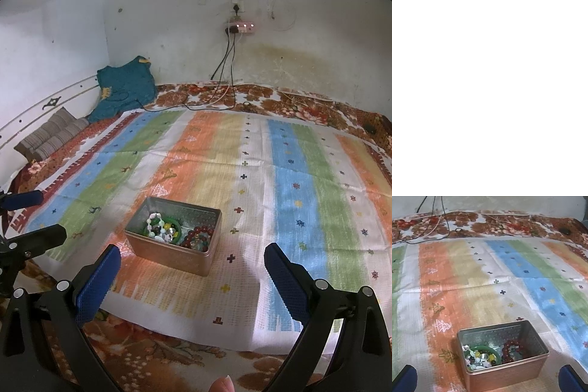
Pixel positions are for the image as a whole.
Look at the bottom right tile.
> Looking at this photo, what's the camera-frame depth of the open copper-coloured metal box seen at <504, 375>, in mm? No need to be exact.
268mm
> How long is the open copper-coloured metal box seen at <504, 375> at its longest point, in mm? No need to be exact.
168mm
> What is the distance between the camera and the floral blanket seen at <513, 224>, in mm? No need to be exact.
994mm
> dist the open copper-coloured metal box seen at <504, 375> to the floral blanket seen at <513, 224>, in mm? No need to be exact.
1009mm
